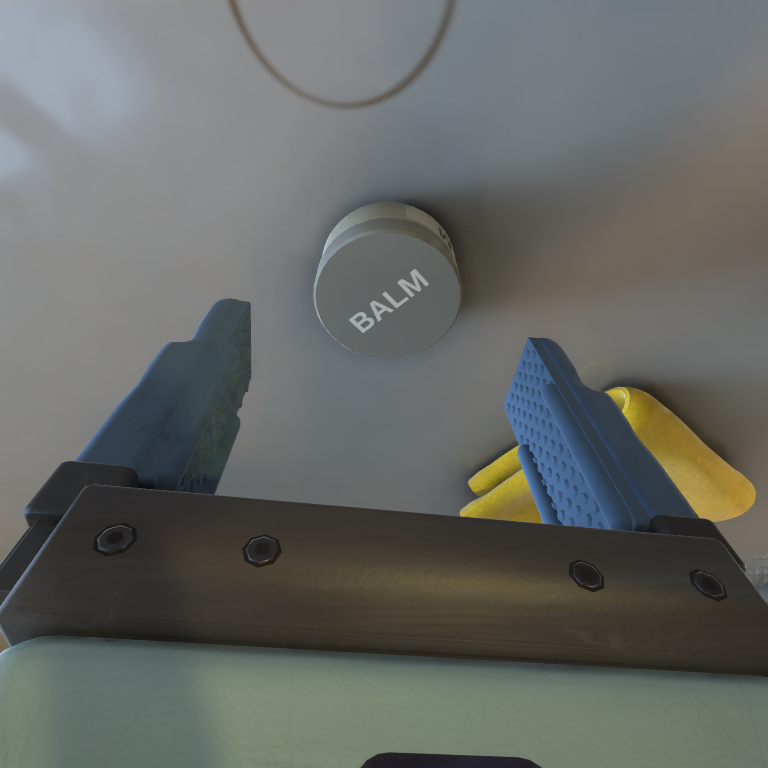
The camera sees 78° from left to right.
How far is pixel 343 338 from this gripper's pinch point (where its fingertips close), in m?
0.042

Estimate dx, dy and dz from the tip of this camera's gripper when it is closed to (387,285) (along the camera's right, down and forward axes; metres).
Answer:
(0.000, -0.028, 0.021)

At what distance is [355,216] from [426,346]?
58 millimetres

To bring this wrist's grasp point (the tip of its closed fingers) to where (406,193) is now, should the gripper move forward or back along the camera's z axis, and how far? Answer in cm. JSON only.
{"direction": "forward", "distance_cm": 3.0}

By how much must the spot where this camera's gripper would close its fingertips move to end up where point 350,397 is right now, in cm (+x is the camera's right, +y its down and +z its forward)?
(-1.9, 1.6, 10.2)

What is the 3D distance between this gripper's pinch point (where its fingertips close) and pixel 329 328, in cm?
4.3

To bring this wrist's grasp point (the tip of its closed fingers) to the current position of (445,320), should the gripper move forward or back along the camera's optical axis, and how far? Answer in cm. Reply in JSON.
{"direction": "forward", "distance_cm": 3.1}

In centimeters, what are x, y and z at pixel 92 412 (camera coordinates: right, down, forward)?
(-16.4, 1.6, 26.4)

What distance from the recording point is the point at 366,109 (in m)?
0.164

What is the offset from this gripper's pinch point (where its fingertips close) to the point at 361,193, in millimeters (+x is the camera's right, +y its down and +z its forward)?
(-10, -66, 30)

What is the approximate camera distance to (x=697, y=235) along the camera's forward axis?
0.193 m

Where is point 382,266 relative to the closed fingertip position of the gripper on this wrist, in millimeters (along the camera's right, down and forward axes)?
(-1, -34, 16)

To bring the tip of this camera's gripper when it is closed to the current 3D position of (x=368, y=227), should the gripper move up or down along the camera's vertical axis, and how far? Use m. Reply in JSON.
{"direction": "up", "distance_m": 0.046}

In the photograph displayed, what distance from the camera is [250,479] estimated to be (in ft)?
0.997

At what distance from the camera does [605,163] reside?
0.175 meters

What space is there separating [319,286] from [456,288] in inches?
2.01

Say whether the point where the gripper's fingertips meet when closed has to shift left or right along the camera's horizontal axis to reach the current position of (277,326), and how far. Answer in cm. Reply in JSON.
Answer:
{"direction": "left", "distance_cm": 5.2}

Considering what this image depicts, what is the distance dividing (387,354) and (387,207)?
58 millimetres

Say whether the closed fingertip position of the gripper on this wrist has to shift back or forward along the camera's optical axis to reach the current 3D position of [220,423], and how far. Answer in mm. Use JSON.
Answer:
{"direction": "back", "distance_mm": 35}

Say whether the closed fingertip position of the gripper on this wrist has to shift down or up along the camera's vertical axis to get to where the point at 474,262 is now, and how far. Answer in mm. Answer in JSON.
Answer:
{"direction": "up", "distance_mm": 44}
